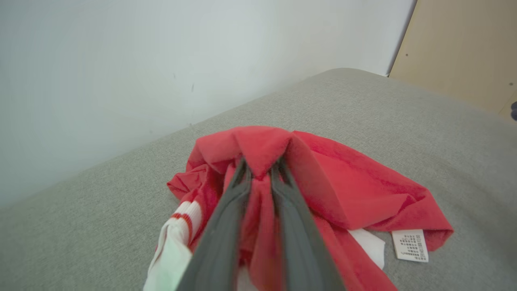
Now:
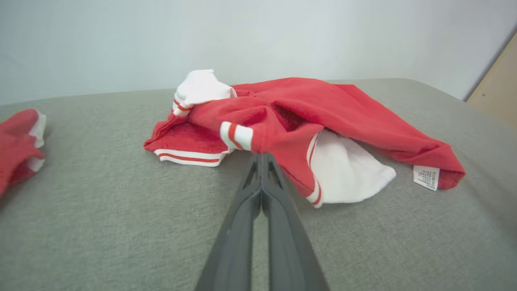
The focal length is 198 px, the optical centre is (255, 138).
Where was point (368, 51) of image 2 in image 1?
[296, 50]
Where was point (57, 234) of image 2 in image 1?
out of view
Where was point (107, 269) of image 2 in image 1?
out of view
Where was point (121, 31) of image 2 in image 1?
out of view
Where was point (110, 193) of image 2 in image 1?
out of view
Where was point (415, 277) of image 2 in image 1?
out of view
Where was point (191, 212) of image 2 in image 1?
out of view
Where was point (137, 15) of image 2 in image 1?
out of view
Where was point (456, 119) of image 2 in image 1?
[404, 118]
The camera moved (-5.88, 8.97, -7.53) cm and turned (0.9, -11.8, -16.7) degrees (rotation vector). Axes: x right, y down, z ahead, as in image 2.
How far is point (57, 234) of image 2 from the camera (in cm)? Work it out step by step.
In image 1: out of view, so can't triangulate
Depth ≈ 12.7 cm
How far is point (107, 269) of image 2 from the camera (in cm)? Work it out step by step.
In image 1: out of view, so can't triangulate
Depth ≈ 11.6 cm
